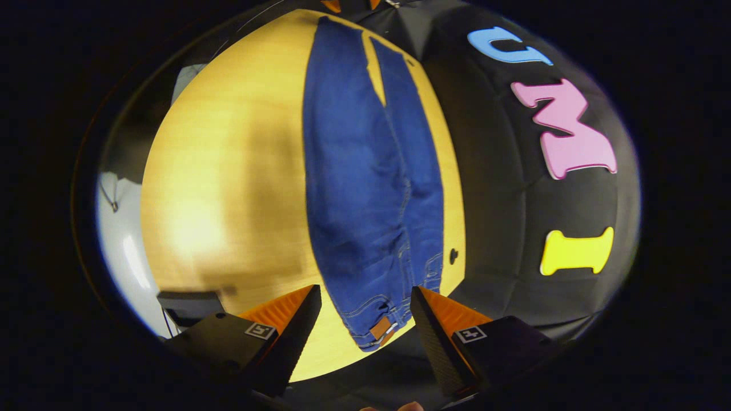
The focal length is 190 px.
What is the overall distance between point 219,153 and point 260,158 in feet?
0.159

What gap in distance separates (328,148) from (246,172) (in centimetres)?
10.9

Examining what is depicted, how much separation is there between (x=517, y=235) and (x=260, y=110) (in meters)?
0.691

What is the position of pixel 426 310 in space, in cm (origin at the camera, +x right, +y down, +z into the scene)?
(3.8, 7.3, 9.6)

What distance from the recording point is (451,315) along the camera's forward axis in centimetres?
8.5

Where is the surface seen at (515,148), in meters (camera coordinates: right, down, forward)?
(0.444, -0.208, 0.381)

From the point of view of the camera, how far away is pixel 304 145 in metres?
0.199

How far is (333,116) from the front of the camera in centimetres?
22.9

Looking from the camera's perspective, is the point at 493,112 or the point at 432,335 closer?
the point at 432,335

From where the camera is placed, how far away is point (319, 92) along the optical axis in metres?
0.212

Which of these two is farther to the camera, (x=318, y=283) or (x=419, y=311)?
(x=318, y=283)

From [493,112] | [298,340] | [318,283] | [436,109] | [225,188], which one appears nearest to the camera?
[298,340]

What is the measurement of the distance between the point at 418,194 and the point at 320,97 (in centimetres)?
26.6

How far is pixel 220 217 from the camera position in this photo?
0.134m

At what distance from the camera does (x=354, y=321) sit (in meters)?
0.216

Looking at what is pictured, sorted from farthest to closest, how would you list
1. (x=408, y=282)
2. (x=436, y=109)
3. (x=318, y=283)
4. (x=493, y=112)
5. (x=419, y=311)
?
1. (x=436, y=109)
2. (x=493, y=112)
3. (x=408, y=282)
4. (x=318, y=283)
5. (x=419, y=311)

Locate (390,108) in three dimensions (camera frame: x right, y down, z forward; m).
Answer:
(0.050, -0.241, 0.328)

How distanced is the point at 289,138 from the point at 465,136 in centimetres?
58.2

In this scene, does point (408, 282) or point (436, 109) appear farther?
point (436, 109)

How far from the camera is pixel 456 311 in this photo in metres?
0.088

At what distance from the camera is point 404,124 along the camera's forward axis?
14.02 inches

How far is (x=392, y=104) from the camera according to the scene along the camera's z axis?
33.6 centimetres

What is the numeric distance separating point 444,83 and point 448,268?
761 mm
